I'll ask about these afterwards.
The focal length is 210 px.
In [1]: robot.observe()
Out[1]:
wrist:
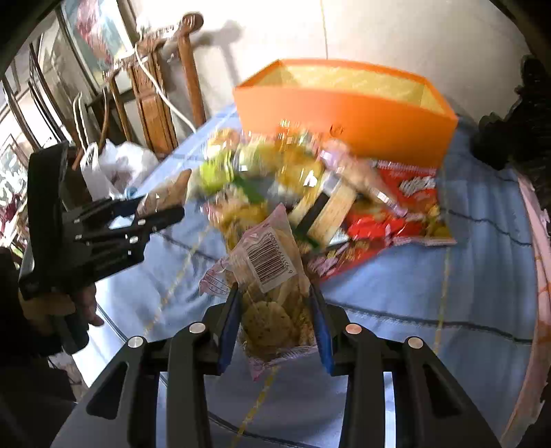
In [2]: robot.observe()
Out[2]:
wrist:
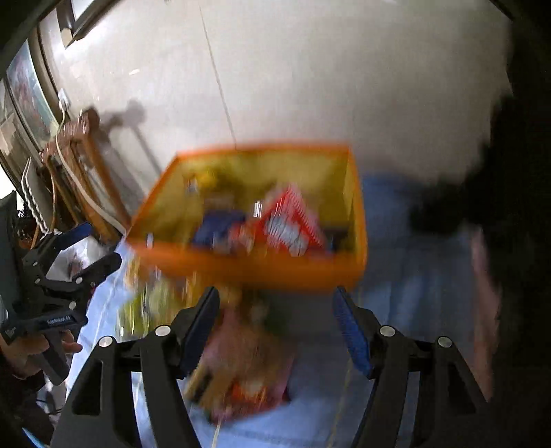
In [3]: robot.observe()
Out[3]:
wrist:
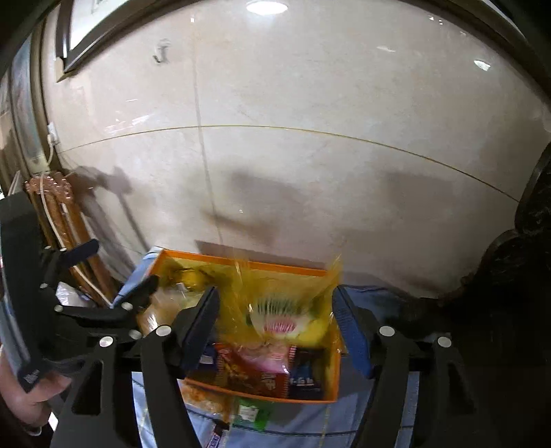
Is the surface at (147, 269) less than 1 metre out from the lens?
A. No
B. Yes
B.
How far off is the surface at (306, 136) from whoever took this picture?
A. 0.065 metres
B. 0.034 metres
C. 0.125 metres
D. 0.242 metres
D.
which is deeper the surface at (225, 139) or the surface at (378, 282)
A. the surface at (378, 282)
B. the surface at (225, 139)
A.
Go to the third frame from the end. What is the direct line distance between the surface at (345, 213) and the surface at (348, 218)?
0.006 metres
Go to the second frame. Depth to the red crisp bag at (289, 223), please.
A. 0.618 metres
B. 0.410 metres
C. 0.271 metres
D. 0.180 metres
C.
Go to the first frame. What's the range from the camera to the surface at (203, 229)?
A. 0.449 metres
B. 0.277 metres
B.
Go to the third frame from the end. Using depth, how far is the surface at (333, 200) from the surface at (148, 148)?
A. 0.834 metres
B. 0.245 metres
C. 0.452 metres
A.
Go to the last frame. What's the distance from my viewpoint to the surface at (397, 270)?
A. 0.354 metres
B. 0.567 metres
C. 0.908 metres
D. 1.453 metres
A.
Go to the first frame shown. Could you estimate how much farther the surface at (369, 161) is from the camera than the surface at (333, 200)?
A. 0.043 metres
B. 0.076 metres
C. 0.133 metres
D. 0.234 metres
A.
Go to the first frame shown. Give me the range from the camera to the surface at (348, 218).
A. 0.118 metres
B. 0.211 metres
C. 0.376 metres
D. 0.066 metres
B.
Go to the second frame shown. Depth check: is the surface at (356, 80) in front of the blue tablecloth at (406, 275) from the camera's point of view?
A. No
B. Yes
B.
